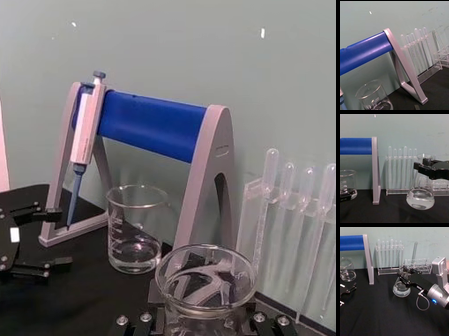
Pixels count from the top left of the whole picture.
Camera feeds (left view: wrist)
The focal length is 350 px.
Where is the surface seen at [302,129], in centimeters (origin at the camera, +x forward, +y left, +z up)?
(41.9, -16.5, 4.7)

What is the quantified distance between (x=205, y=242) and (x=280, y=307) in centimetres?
15.3

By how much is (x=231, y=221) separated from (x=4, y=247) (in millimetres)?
281

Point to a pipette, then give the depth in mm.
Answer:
(83, 142), 514 mm

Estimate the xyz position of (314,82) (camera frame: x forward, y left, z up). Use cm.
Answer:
(39.8, -17.0, 9.9)

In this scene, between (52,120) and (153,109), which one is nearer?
(153,109)

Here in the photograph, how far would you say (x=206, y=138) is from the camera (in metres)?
0.394

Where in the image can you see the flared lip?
(205, 280)

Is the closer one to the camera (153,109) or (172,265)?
(172,265)

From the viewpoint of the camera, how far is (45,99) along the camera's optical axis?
844 millimetres

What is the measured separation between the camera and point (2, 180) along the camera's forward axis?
109.4cm

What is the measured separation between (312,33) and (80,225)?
492 millimetres

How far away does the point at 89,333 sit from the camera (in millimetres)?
411

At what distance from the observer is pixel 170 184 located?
23.66 inches

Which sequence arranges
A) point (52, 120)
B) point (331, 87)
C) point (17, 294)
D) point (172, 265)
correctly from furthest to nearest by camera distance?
point (52, 120) > point (17, 294) > point (331, 87) > point (172, 265)

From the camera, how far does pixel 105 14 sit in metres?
0.637

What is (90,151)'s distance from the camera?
0.519 metres

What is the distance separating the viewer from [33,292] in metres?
0.477

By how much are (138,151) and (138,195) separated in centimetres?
10.2
